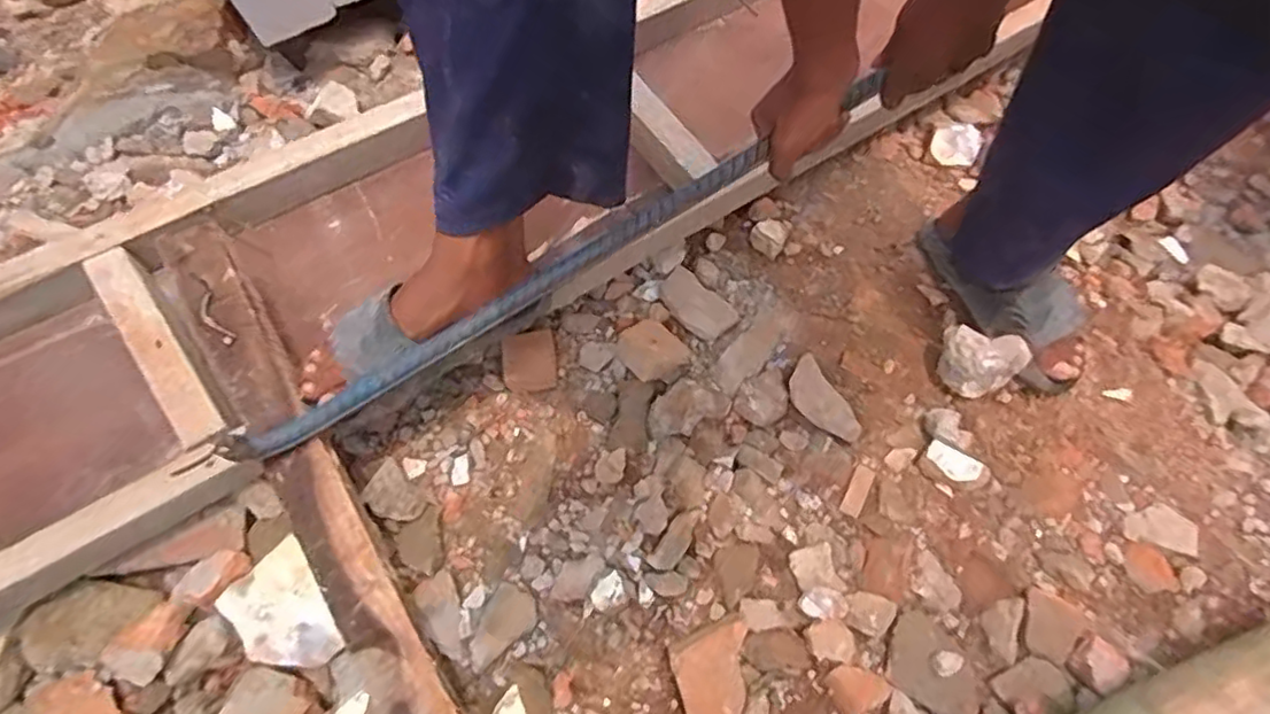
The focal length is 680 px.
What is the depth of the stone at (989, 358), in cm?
74.5
